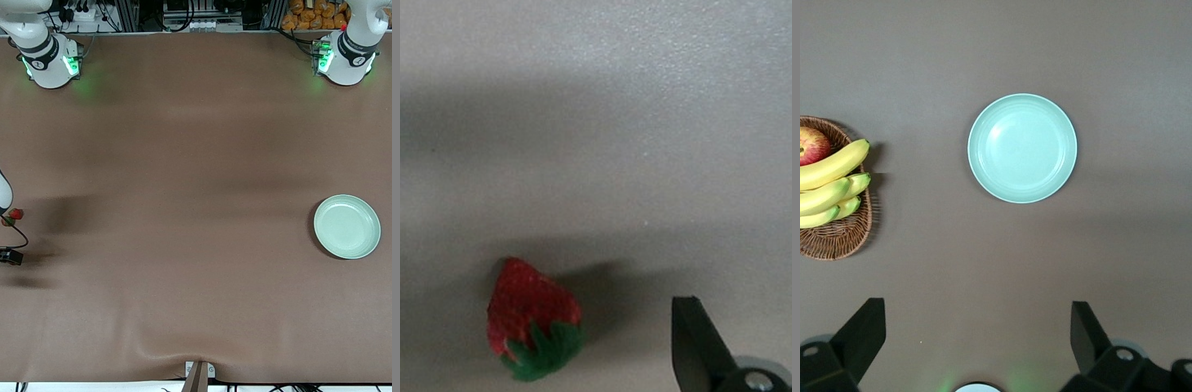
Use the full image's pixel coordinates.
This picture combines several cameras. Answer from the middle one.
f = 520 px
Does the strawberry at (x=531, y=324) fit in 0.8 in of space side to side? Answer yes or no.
no
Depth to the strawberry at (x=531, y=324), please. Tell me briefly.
Approximately 6.6 in.
